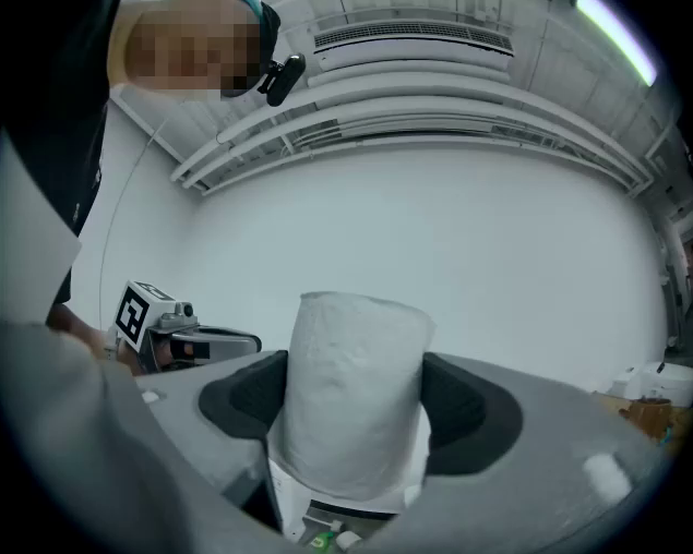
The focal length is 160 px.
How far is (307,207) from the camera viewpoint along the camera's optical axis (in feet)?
3.43

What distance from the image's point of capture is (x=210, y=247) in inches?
48.49

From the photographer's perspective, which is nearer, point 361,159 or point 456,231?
point 456,231

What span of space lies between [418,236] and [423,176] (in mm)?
472

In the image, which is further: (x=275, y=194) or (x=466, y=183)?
(x=275, y=194)

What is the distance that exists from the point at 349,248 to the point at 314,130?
1198mm

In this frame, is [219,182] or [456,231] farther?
[219,182]

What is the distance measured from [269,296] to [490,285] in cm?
121.1

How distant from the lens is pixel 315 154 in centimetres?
121.5

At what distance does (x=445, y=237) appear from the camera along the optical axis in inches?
30.99

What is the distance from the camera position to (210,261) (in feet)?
3.87

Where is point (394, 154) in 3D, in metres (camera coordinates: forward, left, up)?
(1.028, -0.357, 0.912)

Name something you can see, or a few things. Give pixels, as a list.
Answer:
- full white toilet paper roll (353, 396)

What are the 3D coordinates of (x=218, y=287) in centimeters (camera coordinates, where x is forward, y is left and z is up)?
(107.0, 96.6, -8.3)

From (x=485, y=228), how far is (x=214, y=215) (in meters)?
2.24

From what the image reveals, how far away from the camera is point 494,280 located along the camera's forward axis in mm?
668

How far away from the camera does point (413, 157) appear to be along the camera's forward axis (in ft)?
3.23

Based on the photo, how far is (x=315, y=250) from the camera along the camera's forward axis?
0.93 m
